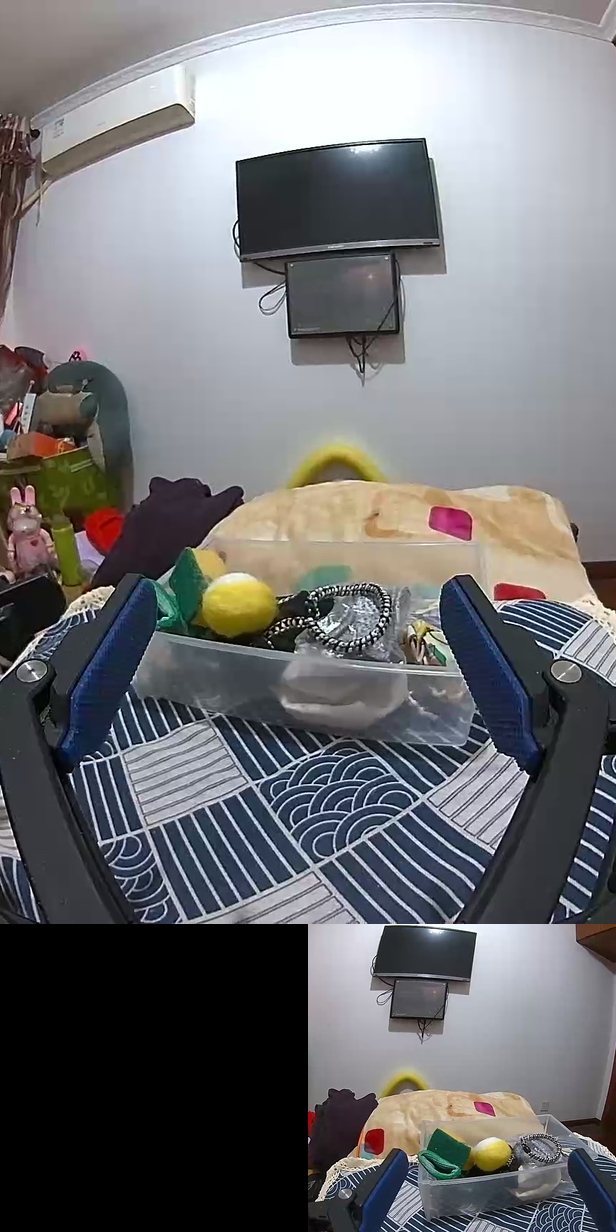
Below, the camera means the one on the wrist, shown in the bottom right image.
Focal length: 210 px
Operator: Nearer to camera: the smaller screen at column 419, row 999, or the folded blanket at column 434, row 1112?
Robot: the folded blanket
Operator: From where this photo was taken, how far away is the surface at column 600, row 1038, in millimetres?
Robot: 1905 mm
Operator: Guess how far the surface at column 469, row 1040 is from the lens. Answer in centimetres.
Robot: 162.5 cm
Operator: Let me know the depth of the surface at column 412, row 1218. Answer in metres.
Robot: 0.230 m
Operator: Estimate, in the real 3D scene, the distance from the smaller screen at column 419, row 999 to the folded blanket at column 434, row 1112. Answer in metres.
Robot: 0.959 m
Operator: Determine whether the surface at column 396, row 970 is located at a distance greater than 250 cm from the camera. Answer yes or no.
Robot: no
